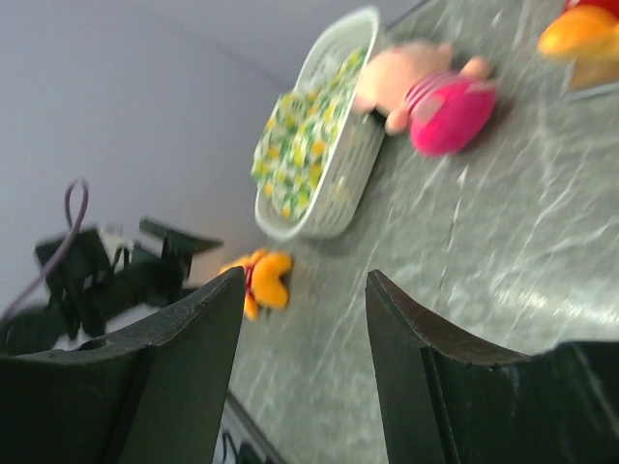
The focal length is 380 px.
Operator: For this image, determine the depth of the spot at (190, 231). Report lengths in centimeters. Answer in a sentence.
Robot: The spot at (190, 231) has a depth from the camera of 79.5 cm.
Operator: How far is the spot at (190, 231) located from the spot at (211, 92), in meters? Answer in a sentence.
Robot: Between the spot at (190, 231) and the spot at (211, 92), the distance is 0.304 m.
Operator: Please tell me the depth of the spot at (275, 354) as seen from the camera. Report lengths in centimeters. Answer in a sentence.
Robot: In this image, the depth of the spot at (275, 354) is roughly 66.4 cm.
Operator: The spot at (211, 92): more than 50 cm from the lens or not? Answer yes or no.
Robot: yes
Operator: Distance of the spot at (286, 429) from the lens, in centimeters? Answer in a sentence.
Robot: Relative to the camera, the spot at (286, 429) sits at a depth of 56.9 cm.
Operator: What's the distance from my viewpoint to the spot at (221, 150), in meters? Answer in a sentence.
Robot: The z-distance from the camera to the spot at (221, 150) is 0.828 m.
